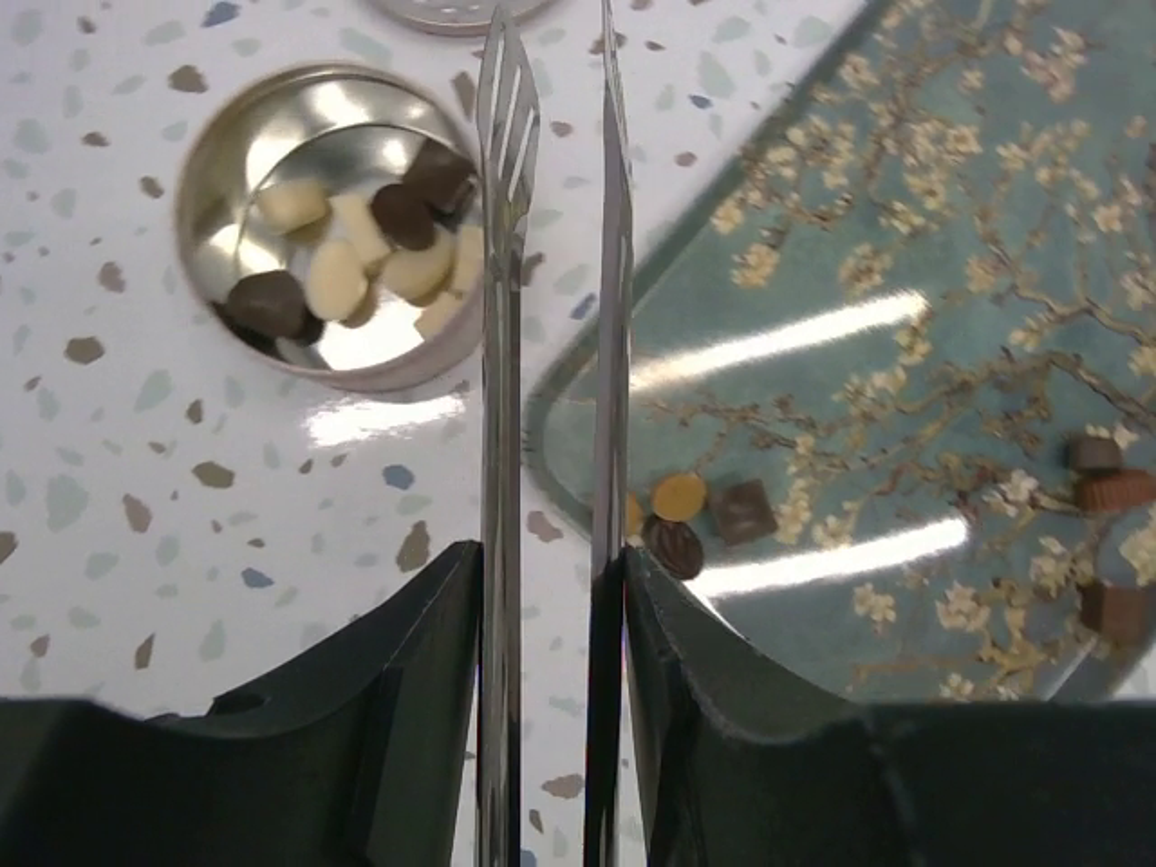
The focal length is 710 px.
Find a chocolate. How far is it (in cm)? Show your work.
Position in the image: (403, 217)
Endpoints: (383, 187), (424, 248)
Span in the image = √((424 − 383)² + (248 − 187)²) = 73 px
Actual span ≈ 3.4 cm
Depth = focal length × actual span / span in the image = 710 × 3.4 / 73 = 33.1 cm
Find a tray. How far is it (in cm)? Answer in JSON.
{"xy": [905, 298], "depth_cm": 35.1}
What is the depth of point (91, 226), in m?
0.353
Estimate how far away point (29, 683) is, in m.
0.343
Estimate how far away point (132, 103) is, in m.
0.356
